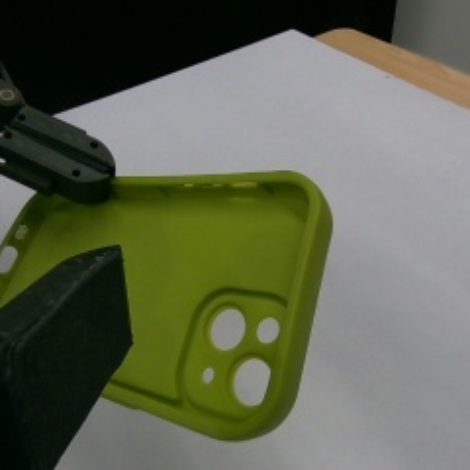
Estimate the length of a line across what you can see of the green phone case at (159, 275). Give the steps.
Physical size ~ 7.5 cm
Endpoints: (115, 399), (195, 176)
Apparent size = sqrt((195 - 115)**2 + (399 - 176)**2) = 237 px
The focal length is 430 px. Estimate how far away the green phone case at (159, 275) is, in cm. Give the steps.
Depth = focal length * physical size / apparent size = 430 * 7.5 / 237 = 13.6 cm
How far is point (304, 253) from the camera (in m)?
0.115
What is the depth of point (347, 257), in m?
0.312
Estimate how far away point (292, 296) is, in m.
0.112
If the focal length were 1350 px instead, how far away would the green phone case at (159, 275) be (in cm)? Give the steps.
Depth = focal length * physical size / apparent size = 1350 * 7.5 / 237 = 42.7 cm
